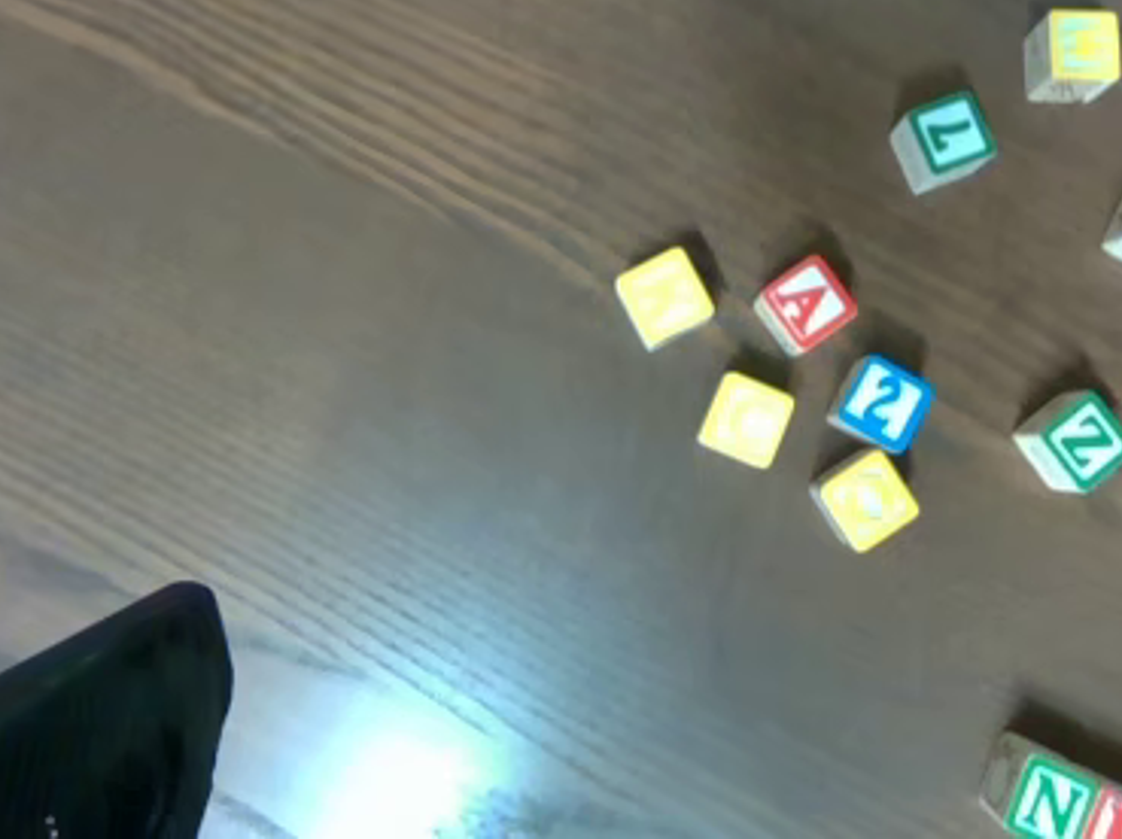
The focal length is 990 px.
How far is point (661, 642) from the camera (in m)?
0.402
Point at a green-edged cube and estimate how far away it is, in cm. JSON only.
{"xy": [941, 141], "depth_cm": 40.8}
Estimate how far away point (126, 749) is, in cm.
8.0
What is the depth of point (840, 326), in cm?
42.5
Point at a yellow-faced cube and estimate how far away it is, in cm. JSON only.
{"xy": [865, 500], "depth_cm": 38.5}
